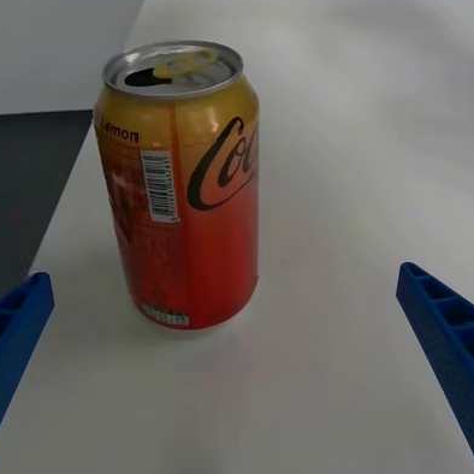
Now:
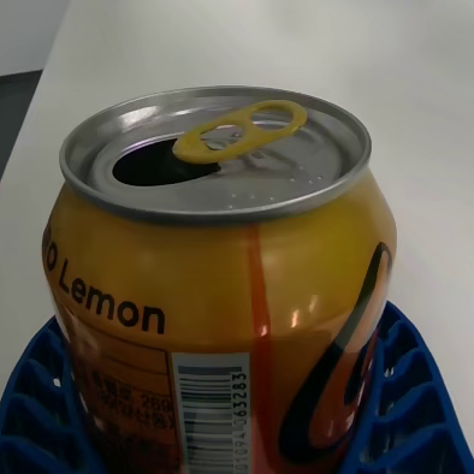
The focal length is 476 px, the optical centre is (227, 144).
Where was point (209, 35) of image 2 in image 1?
[261, 65]
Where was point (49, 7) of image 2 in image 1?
[86, 53]
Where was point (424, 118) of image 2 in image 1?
[458, 142]
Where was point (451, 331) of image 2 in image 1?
out of view
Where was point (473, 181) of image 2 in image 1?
out of view
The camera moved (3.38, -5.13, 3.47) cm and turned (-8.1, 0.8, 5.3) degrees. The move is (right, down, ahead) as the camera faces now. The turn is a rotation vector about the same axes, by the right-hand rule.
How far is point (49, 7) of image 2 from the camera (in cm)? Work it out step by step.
In image 1: (86, 53)
Lens distortion: small
Without the rotation = (86, 53) rotated by (8.1, -0.8, -5.3) degrees = (62, -5)
Parallax in x = 62 - 49 = 13 px
Pixels from centre = 62 - 227 = -165 px
Depth = (focal length * move right - pixels from centre * move ahead) / parallax = (476 * 3.38 - (-165) * 3.47) / 13 = (1608.88 - (-572.55)) / 13 = 2181.43 / 13 = 167.8 cm
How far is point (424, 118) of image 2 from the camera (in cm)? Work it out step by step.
In image 1: (458, 142)
Lens distortion: small
Without the rotation = (458, 142) rotated by (8.1, -0.8, -5.3) degrees = (449, 53)
Parallax in y = 53 - 118 = -65 px
Pixels from centre = 53 - 144 = -91 px
Depth = (focal length * move down - pixels from centre * move ahead) / parallax = (476 * (-5.13) - (-91) * 3.47) / (-65) = (-2441.88 - (-315.77)) / (-65) = -2126.11 / (-65) = 32.7 cm
